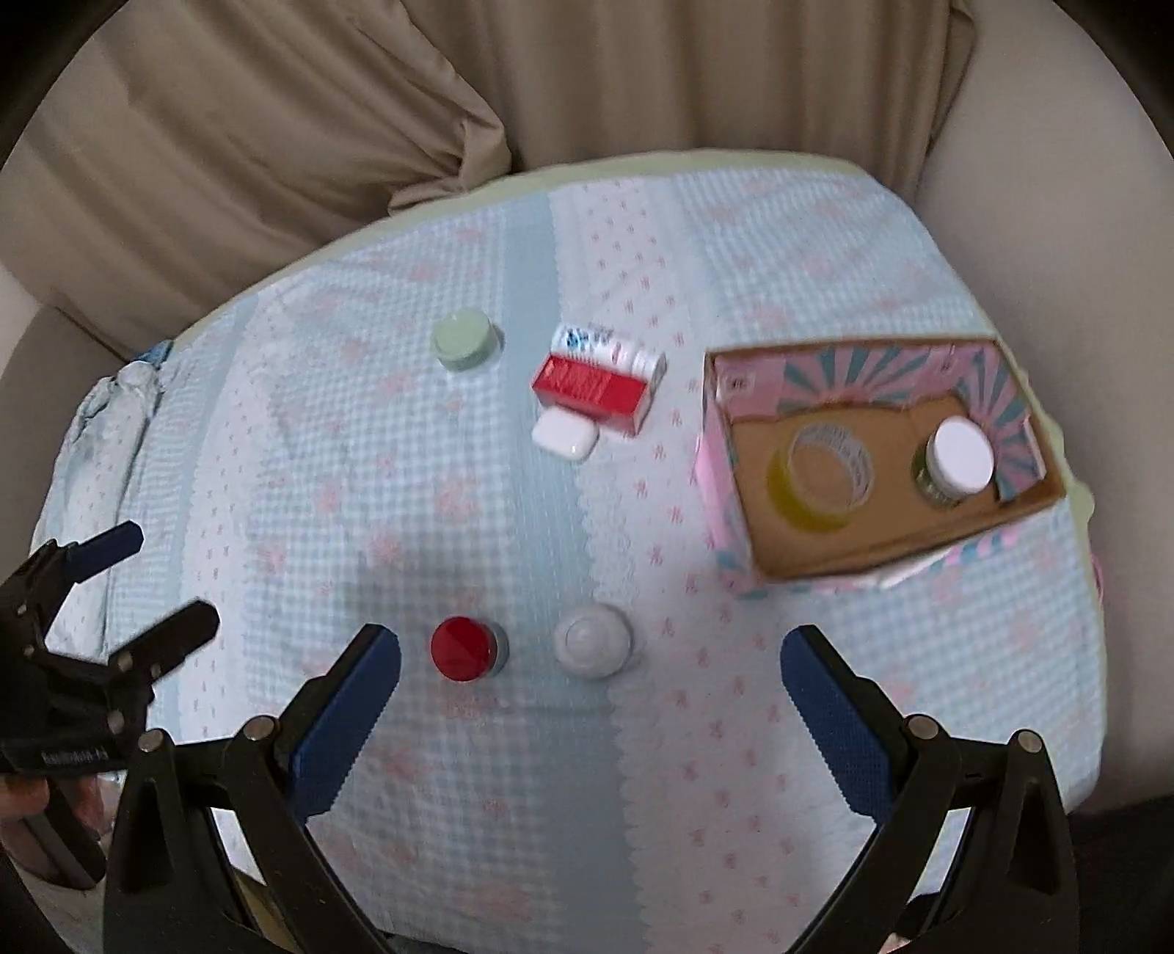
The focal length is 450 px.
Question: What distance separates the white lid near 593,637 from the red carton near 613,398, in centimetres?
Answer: 20.2 centimetres

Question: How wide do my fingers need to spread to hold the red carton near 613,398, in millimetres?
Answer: 47 millimetres

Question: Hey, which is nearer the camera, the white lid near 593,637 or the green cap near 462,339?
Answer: the white lid

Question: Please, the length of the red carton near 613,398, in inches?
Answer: 4.3 inches

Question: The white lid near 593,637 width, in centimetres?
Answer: 5.9 centimetres

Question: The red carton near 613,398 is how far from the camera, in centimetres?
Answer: 38.8 centimetres

